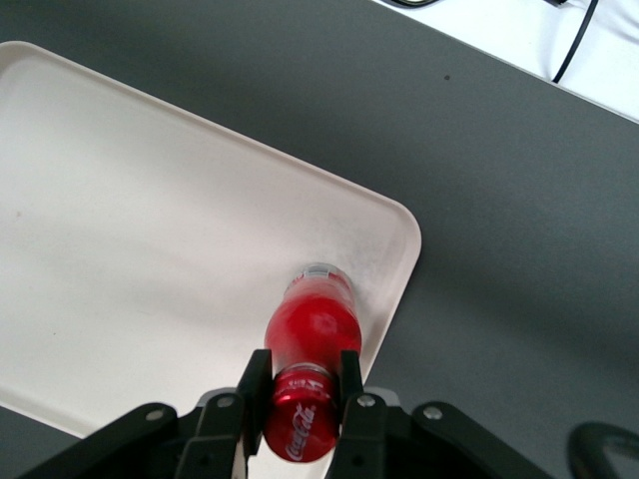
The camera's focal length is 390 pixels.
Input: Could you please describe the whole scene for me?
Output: A black gripper is holding a red Coca-Cola bottle over the corner of a pale, rounded tray. The tray rests on a plain dark grey surface. In the top right there is a white area with some black cables.
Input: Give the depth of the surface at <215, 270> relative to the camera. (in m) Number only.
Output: 0.31
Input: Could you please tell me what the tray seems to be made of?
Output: It looks like plastic.
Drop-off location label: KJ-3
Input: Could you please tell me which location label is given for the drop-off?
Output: The drop-off location label is KJ-3.
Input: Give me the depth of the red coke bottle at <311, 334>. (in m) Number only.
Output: 0.16
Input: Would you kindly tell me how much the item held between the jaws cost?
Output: Sorry, the photo can't show its price.
